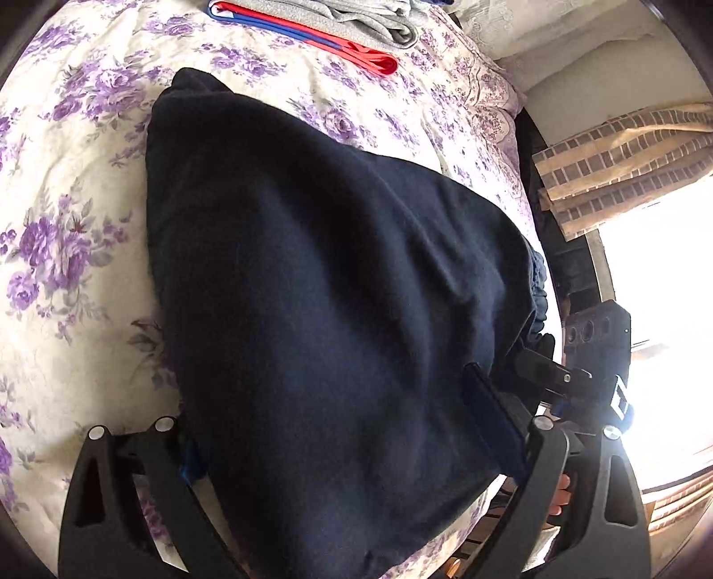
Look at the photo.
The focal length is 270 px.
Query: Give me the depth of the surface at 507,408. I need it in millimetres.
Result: Around 77 mm.
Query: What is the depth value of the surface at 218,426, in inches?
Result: It's roughly 2.5 in from the lens.
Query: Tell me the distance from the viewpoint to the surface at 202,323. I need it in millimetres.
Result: The camera is 70 mm from the surface at 202,323.
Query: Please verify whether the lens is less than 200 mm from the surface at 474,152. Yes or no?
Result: No
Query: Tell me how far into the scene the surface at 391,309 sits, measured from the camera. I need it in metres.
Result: Roughly 0.099 m.
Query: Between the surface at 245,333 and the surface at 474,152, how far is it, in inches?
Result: Just about 19.9 in.
